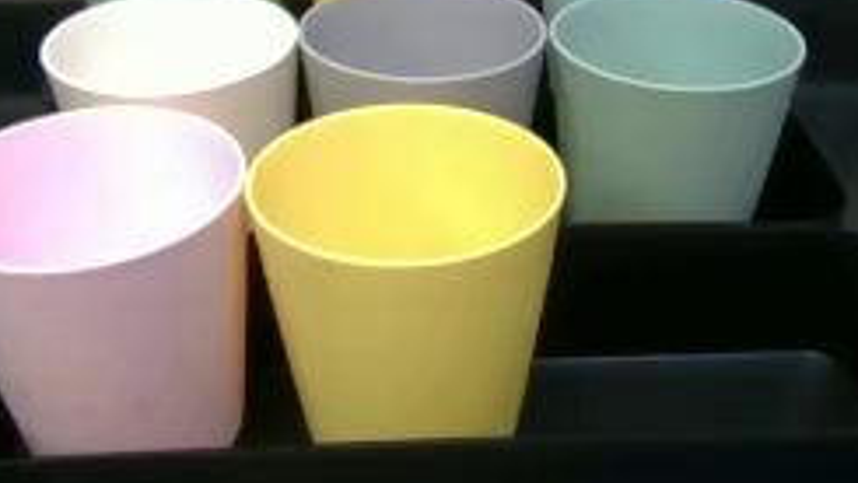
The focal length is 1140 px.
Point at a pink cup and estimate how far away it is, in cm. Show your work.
Pixel: (82, 208)
Opposite edges: (80, 113), (80, 449)
Apparent size = 449 - 113 = 336 px
Physical size ~ 8.4 cm
Depth = focal length * physical size / apparent size = 1140 * 8.4 / 336 = 28.5 cm
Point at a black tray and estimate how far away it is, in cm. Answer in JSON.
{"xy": [751, 404], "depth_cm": 32.8}
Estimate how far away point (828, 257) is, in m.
0.326
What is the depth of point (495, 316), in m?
0.249
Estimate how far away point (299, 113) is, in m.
0.357
